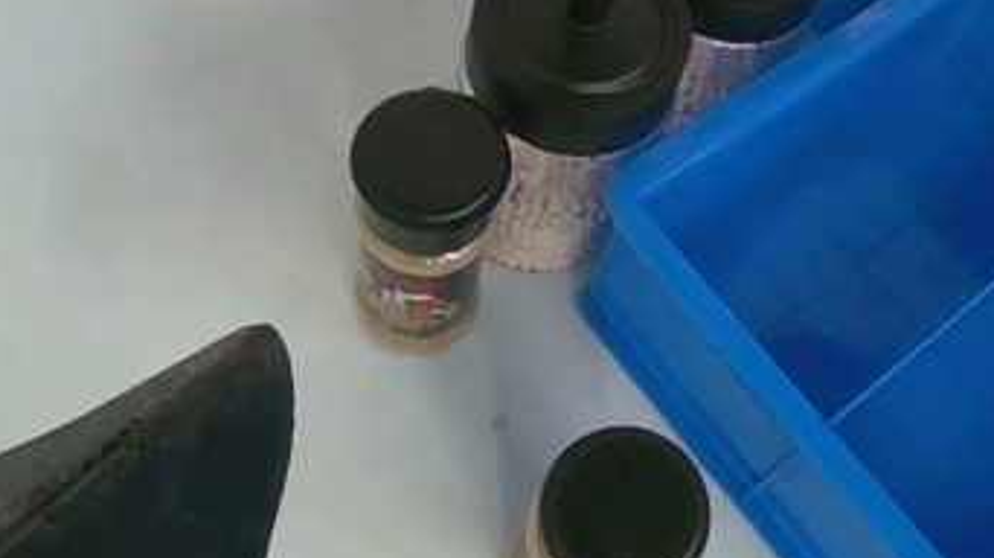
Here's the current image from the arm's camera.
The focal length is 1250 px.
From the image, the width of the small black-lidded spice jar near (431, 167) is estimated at 3.3 centimeters.
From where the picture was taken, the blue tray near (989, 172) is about 47.6 centimeters away.
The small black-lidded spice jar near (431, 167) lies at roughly 32.0 centimeters from the camera.
